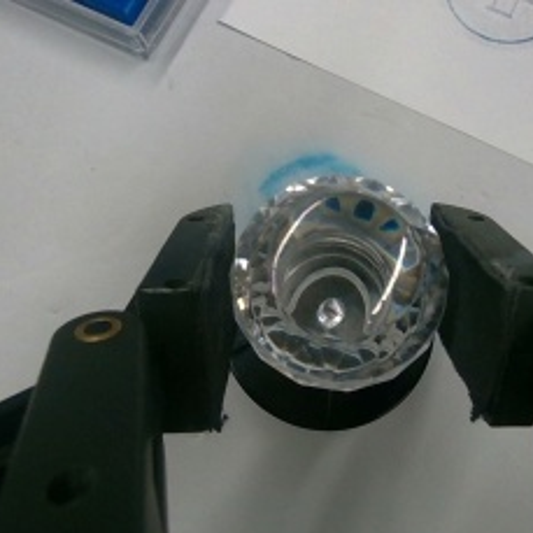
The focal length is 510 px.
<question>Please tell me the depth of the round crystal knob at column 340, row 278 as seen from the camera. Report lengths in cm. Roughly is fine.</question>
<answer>In camera coordinates, the round crystal knob at column 340, row 278 has a depth of 11 cm.</answer>
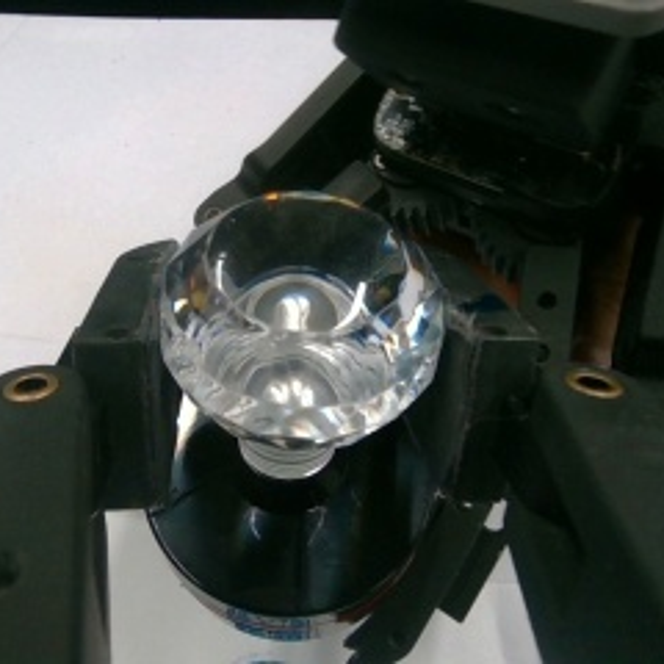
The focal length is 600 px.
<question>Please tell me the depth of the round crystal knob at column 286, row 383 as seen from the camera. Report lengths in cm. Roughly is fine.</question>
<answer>In camera coordinates, the round crystal knob at column 286, row 383 has a depth of 8 cm.</answer>
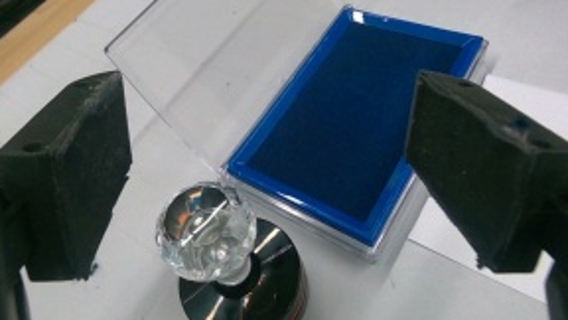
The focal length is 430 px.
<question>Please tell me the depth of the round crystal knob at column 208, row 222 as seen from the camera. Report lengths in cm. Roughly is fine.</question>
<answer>In camera coordinates, the round crystal knob at column 208, row 222 has a depth of 14 cm.</answer>
